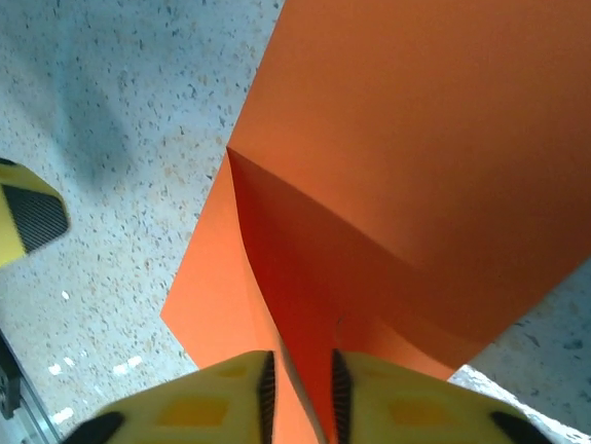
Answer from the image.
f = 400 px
> how far away is pixel x=332, y=310 from the camera in this shot
Depth: 4.6 inches.
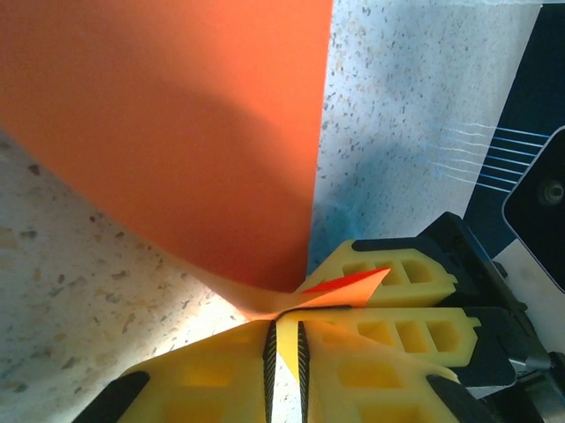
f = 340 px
> how far away is pixel x=196, y=323 from the camera in this shot
Depth: 4.1 inches.
